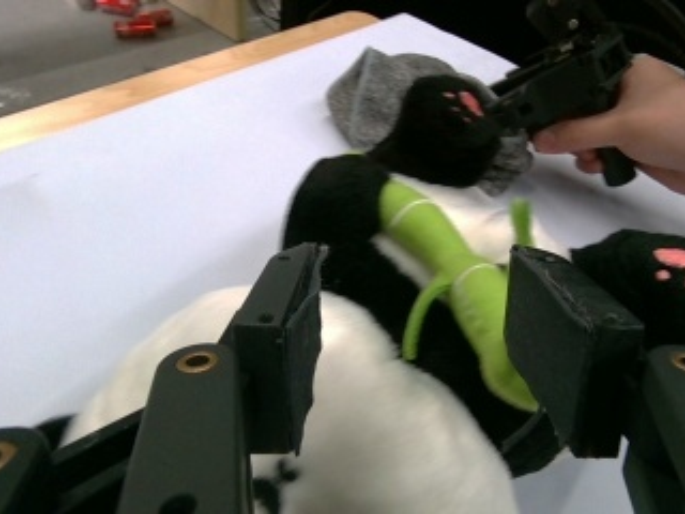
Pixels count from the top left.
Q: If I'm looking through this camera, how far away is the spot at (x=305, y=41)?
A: Around 51.3 cm
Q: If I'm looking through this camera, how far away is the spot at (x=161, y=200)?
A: Around 31.1 cm
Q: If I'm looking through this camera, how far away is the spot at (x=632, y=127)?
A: Around 29.6 cm
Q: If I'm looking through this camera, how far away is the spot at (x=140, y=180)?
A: Around 32.1 cm
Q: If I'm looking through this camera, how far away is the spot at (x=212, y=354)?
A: Around 7.1 cm
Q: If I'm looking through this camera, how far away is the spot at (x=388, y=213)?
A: Around 17.3 cm
